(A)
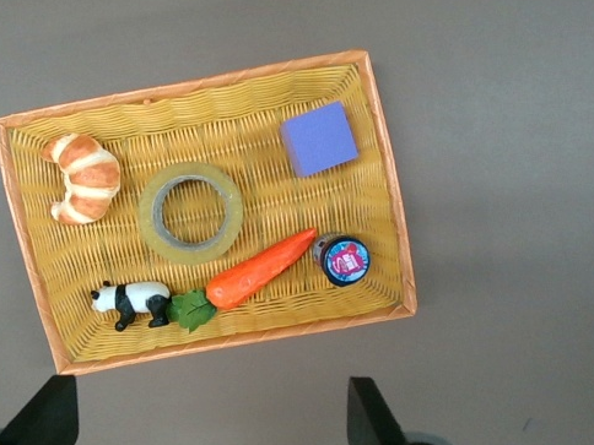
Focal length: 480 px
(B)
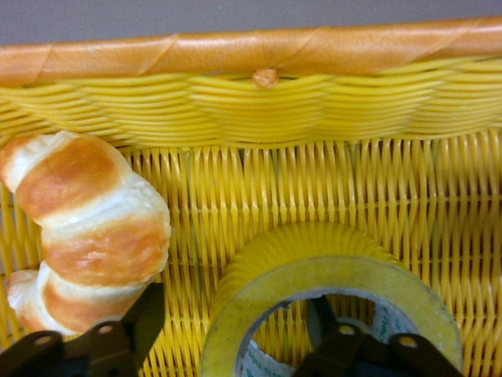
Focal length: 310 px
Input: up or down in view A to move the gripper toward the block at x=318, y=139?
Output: up
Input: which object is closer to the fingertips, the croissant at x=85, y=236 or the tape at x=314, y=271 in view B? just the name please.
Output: the tape
